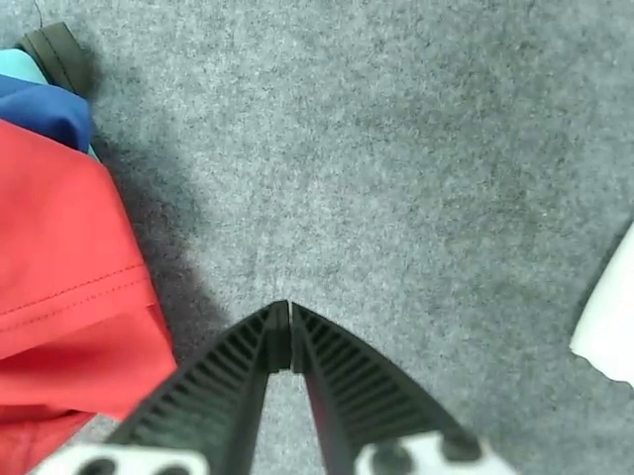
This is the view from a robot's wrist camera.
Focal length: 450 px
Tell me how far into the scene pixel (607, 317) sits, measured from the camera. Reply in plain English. 239mm.
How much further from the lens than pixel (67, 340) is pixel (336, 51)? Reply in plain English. Roughly 32mm farther from the camera.
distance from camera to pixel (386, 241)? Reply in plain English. Approximately 237mm.
